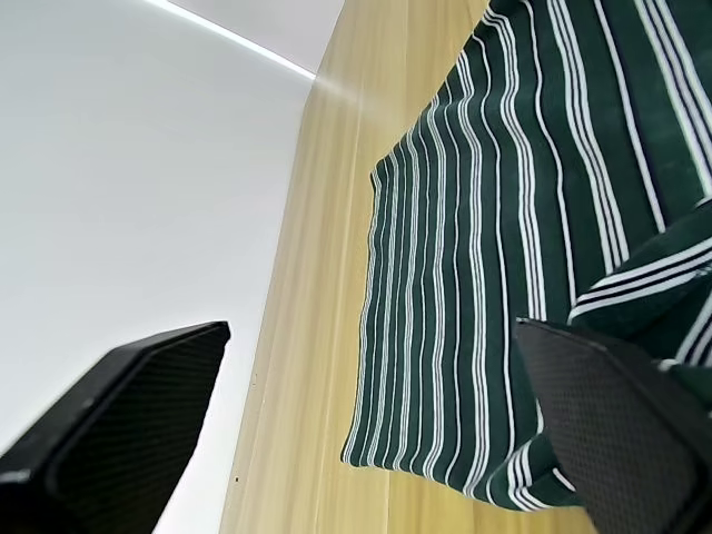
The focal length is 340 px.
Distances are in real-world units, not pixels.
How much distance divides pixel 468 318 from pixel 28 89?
873 mm

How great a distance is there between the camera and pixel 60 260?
1.872ft

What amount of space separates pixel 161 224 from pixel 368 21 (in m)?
0.518

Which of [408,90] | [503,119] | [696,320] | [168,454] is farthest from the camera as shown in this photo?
[408,90]

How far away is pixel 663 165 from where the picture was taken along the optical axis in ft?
0.389

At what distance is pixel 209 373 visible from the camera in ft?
0.269

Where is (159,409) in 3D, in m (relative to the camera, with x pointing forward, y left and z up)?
(0.065, 0.039, -0.023)

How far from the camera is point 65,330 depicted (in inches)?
21.75

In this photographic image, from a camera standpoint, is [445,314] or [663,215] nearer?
[663,215]

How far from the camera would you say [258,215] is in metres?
0.759

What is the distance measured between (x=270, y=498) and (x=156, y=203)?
578 mm

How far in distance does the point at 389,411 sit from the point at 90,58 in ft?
2.933

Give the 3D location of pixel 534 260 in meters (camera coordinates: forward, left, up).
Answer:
(0.158, -0.081, 0.013)

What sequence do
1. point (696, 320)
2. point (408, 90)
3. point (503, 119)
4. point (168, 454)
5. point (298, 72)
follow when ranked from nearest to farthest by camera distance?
point (168, 454) < point (696, 320) < point (503, 119) < point (408, 90) < point (298, 72)

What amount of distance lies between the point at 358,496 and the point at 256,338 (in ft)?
1.669

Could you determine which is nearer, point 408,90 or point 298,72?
point 408,90

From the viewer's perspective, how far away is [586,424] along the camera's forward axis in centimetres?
6.6

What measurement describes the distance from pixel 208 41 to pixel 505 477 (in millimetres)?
1022

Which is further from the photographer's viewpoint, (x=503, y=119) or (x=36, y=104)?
(x=36, y=104)

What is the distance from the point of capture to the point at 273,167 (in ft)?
2.626

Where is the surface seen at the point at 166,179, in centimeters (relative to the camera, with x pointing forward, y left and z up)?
(68.3, 39.7, 22.1)

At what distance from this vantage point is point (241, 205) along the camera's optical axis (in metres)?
0.747

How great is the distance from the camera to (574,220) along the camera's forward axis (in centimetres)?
14.5
